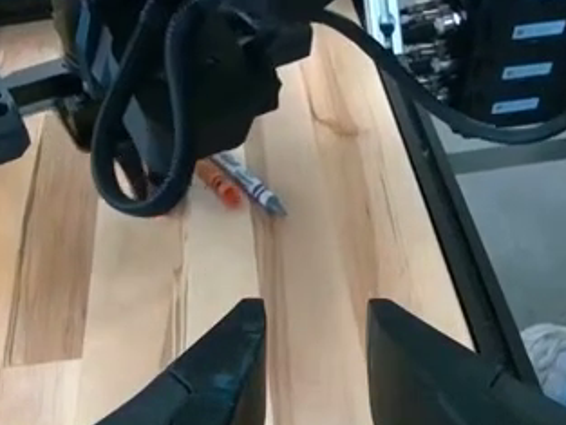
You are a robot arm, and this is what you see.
Can you estimate how far the surface at (268,210) is from the surface at (299,116)?
Answer:
roughly 3.2 inches
distance the surface at (29,283) and the surface at (15,75)
Answer:
roughly 4.4 inches
What's the distance to the surface at (29,283) from the camera position?
Answer:
roughly 12.1 inches
Quick one: the surface at (389,264) or the surface at (490,221), which is farther out from the camera?
Answer:
the surface at (490,221)
Please tell me the depth of the surface at (15,75) as seen from the camera.
Answer:
roughly 10.4 inches
How far back from the lens is the surface at (268,210)?
Answer:
roughly 12.9 inches
